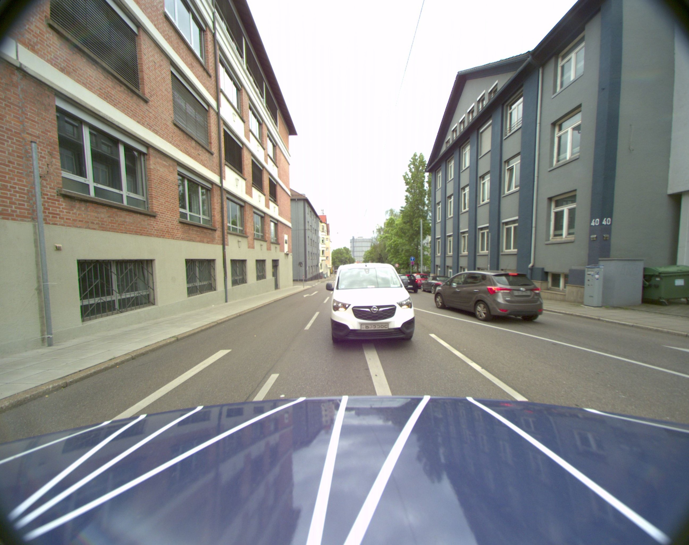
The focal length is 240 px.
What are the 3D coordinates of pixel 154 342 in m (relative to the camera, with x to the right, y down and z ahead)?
(-4.84, 1.69, 6.13)

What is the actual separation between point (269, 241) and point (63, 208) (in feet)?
49.5

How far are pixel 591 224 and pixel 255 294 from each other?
725 inches

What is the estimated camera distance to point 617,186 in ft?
32.0

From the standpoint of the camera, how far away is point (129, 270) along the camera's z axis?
7.37 meters

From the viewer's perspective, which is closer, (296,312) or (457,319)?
(457,319)

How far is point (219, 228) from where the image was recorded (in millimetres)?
12464

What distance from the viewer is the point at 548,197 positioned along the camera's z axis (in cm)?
1252

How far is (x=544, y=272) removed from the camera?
12.8 metres

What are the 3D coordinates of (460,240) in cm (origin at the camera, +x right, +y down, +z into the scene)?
(1052, -314, 2215)

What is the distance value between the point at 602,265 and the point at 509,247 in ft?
23.1

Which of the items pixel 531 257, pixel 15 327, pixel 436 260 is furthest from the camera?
pixel 436 260

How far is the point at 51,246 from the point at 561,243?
59.4ft

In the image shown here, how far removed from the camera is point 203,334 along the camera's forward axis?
7.15m

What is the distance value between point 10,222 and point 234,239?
934 cm

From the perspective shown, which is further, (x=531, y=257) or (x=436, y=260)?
(x=436, y=260)

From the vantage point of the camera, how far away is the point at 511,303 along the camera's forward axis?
6.45 metres

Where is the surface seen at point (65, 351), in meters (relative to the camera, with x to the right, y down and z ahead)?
(-6.16, 1.66, 5.32)

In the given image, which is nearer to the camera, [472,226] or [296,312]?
[296,312]

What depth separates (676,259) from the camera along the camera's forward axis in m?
9.71

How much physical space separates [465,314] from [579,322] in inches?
136

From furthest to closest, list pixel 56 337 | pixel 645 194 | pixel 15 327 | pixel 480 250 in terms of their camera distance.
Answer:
pixel 480 250
pixel 645 194
pixel 56 337
pixel 15 327

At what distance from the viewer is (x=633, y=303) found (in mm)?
9362
